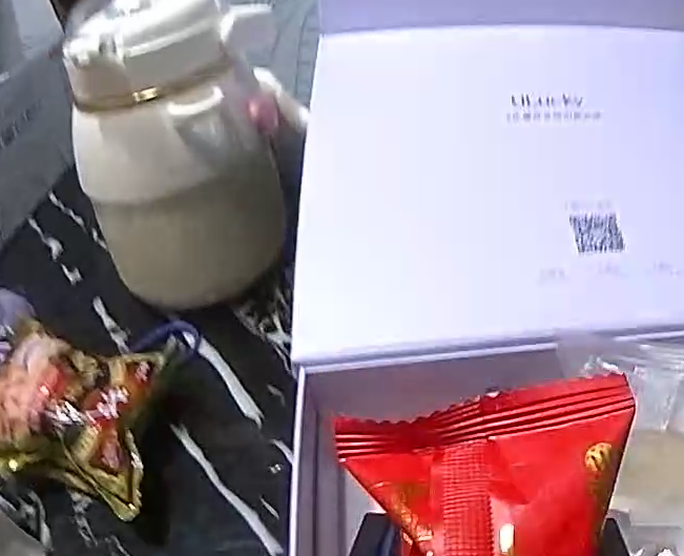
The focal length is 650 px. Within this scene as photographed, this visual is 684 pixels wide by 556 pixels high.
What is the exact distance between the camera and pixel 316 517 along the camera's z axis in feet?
0.620

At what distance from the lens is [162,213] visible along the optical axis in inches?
11.00

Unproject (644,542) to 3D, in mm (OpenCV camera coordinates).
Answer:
(98, 87, 182)

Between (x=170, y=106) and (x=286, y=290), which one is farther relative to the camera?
(x=286, y=290)

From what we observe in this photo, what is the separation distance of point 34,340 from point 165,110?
0.379ft

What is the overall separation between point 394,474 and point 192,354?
0.720 feet

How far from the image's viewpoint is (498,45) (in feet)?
1.063

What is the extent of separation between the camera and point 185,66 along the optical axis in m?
0.255

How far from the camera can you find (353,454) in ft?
0.361

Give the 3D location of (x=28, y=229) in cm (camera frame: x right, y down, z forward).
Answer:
(-23.0, -4.1, 43.1)

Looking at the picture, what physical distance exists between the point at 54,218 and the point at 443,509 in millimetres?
418

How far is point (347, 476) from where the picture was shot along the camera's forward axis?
0.773ft

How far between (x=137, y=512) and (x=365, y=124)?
7.52 inches

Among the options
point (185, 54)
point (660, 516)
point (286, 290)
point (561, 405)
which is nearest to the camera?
point (561, 405)

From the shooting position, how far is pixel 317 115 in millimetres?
294

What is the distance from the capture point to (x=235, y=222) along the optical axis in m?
0.296

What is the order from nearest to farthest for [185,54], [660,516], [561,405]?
[561,405], [660,516], [185,54]

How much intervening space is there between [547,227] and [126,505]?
0.192 metres

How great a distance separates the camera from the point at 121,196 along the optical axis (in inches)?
10.79

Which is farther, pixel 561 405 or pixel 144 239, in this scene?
pixel 144 239

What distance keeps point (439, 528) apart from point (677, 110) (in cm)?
26.3

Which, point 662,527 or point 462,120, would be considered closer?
point 662,527

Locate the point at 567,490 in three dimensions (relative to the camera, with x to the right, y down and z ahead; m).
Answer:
(0.034, 0.033, 0.091)
